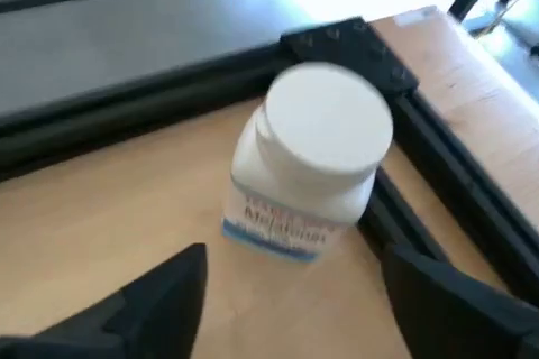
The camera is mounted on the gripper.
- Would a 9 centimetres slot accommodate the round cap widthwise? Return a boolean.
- true
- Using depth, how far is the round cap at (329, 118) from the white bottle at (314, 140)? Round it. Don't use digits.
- one centimetre
